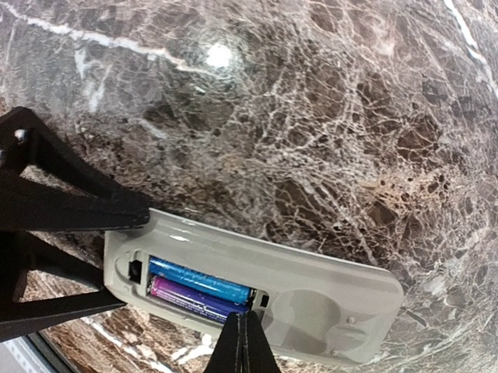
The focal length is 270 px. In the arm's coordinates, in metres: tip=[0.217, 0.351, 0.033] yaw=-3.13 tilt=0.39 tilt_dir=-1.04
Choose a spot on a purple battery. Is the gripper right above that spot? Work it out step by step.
Purple battery: at (208, 306)
Going straight down, the gripper lands at: (252, 295)
Offset right in the picture ≈ -0.014 m
Offset up in the picture ≈ 0.004 m
Picture right, in the arm's axes = (cos(yaw), sin(yaw)) = (cos(-3.13), sin(-3.13)) = (-1.000, -0.012)
Picture up, in the arm's axes = (-sin(yaw), cos(yaw)) = (0.012, -1.000)
Move = offset right × picture right + offset up × picture up = -0.014 × (-1.000, -0.012) + 0.004 × (0.012, -1.000) = (0.014, -0.004) m
New position = tip + move = (0.217, 0.351) + (0.014, -0.004) = (0.231, 0.347) m
Length of the move = √(0.014² + (-0.004)²) = 0.015 m
Lined up (within 0.02 m)? 0.015 < 0.02, so yes
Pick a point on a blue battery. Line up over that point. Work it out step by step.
Blue battery: at (223, 289)
Going straight down, the gripper lands at: (252, 295)
Offset right in the picture ≈ -0.008 m
Offset up in the picture ≈ 0.013 m
Picture right, in the arm's axes = (cos(yaw), sin(yaw)) = (cos(-3.13), sin(-3.13)) = (-1.000, -0.012)
Picture up, in the arm's axes = (-sin(yaw), cos(yaw)) = (0.012, -1.000)
Move = offset right × picture right + offset up × picture up = -0.008 × (-1.000, -0.012) + 0.013 × (0.012, -1.000) = (0.008, -0.013) m
New position = tip + move = (0.217, 0.351) + (0.008, -0.013) = (0.225, 0.338) m
Length of the move = √(0.008² + (-0.013)²) = 0.015 m
Lined up before moving (within 0.02 m)? 0.015 < 0.02, so yes
